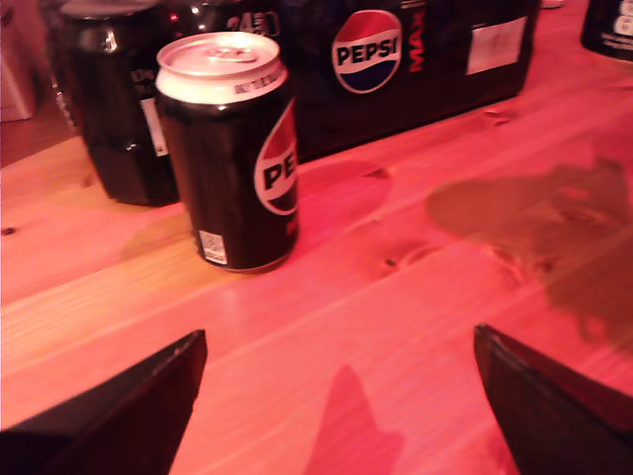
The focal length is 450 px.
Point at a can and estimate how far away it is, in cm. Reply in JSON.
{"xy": [225, 96], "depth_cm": 18.9}
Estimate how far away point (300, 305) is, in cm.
24.0
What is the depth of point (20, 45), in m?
0.40
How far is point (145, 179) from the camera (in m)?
0.29
